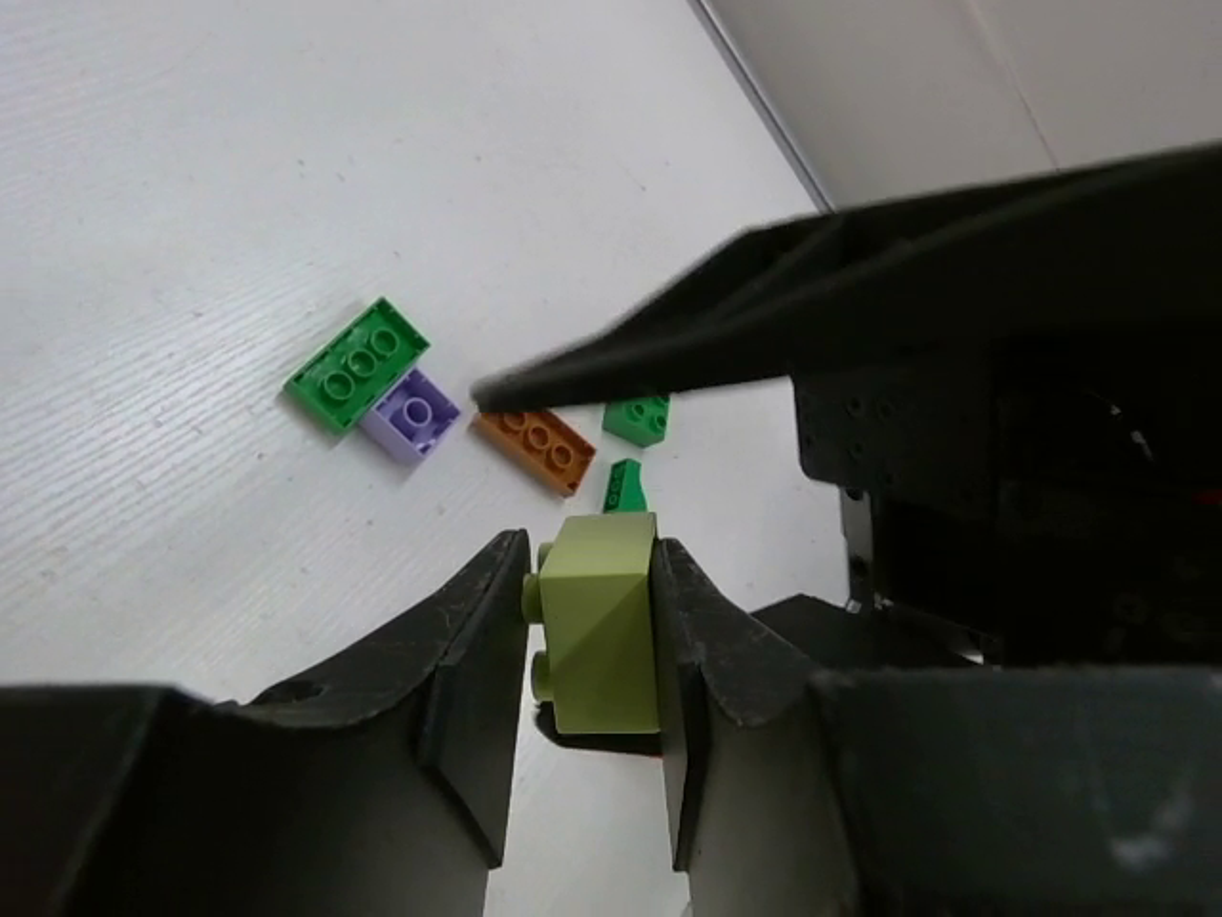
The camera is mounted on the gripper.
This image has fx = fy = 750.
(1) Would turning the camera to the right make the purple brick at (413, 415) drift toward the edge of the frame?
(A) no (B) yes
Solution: (B)
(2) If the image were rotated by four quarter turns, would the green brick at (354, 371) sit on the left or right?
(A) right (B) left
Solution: (B)
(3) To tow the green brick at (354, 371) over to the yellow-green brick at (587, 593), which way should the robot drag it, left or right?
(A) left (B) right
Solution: (B)
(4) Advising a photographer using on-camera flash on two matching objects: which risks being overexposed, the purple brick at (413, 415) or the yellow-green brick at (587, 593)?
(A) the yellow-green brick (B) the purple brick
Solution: (A)
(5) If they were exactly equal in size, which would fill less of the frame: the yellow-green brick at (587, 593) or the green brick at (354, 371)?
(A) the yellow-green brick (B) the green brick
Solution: (B)
